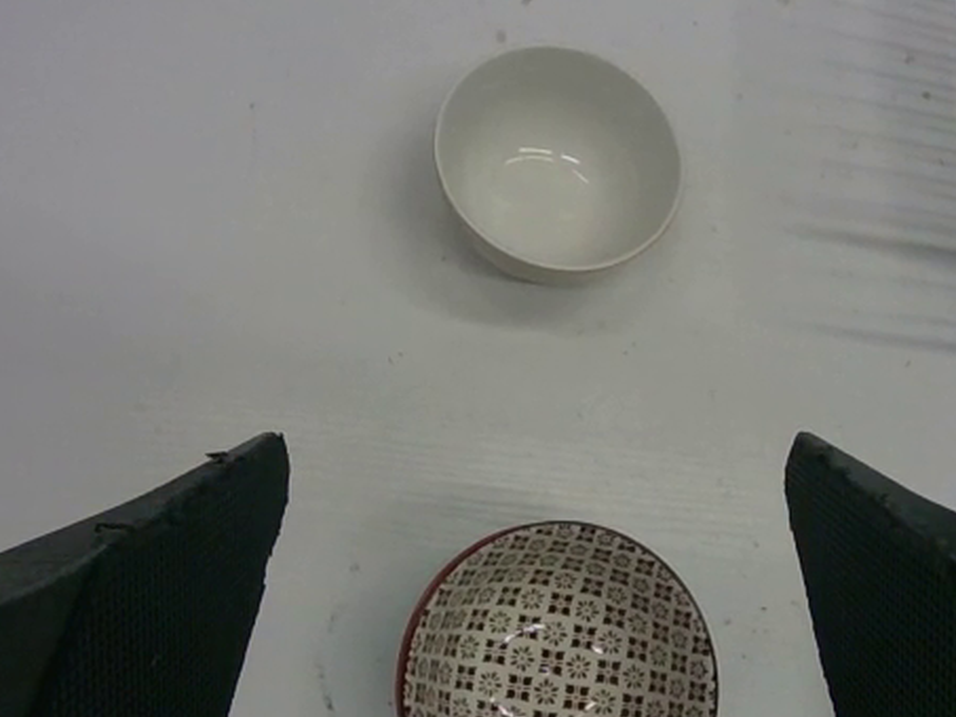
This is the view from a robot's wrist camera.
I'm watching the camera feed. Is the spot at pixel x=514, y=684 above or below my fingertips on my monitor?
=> below
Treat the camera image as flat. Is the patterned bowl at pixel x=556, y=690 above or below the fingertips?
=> below
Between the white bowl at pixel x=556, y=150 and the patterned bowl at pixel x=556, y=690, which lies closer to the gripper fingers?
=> patterned bowl
